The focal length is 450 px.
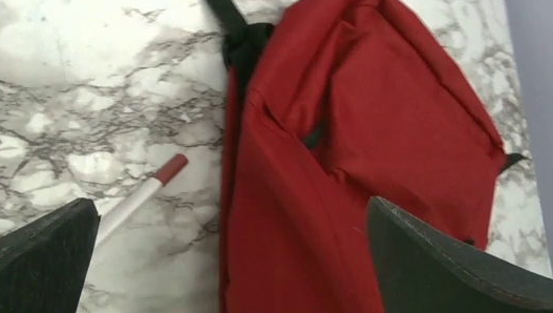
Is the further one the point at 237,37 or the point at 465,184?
the point at 465,184

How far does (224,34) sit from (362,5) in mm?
135

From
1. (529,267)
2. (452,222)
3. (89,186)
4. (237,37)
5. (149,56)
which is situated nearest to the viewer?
(89,186)

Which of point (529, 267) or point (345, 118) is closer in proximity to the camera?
point (345, 118)

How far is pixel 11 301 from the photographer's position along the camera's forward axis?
9.2 cm

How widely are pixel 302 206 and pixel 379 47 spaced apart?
20.9 cm

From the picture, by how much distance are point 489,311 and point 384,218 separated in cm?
5.7

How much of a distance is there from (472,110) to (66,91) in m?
0.417

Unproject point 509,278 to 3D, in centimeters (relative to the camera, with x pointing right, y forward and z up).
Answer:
(4.2, 8.4, -2.2)

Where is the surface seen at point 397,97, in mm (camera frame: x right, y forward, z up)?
(113, 435, 56)

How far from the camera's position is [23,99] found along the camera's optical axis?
0.291 metres

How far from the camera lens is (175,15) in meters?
0.372

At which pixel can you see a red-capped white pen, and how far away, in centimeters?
[144, 193], 33.2 centimeters

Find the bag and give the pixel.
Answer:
(348, 188)

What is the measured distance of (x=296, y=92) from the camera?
37.2cm

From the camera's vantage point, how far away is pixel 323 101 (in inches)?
15.62

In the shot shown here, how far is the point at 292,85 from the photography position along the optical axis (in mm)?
363

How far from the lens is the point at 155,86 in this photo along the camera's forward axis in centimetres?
35.3

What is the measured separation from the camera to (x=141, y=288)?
32.7cm
